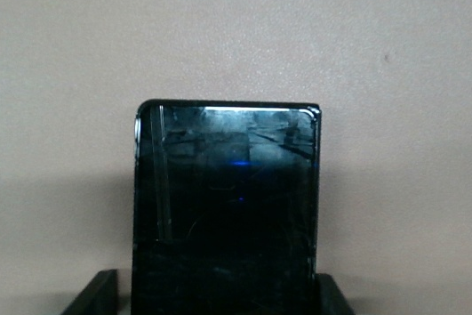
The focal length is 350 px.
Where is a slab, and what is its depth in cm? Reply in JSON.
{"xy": [225, 199], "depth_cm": 12.5}
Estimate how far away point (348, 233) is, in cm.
13.8
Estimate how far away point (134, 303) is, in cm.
12.6
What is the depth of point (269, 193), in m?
0.125
